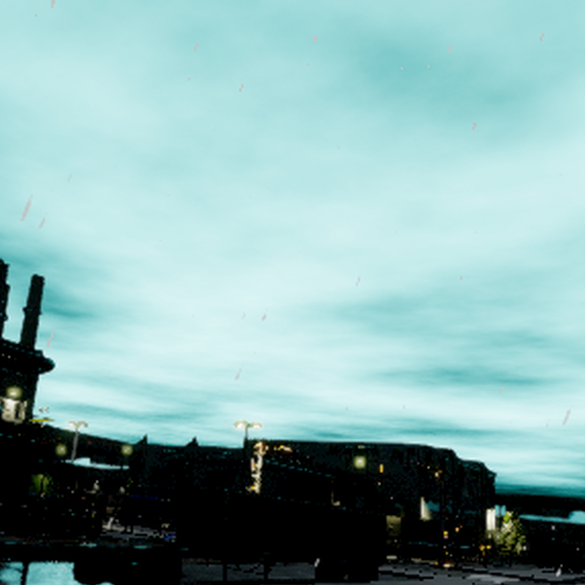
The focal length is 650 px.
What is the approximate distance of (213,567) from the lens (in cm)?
3273

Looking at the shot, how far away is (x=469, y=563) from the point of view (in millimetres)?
75419

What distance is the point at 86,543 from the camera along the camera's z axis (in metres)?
19.8

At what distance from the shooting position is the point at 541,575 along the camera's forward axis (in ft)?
216
